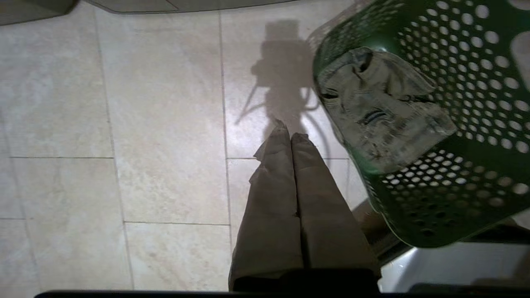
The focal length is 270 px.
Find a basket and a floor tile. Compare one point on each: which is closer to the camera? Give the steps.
Basket: at (440, 200), depth ≈ 49.5 cm
Floor tile: at (160, 51), depth ≈ 69.9 cm
Comparison: 49.5 < 69.9
Closer to the camera: basket
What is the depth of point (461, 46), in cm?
44.8
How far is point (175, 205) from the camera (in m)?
0.786
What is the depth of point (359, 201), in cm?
73.0
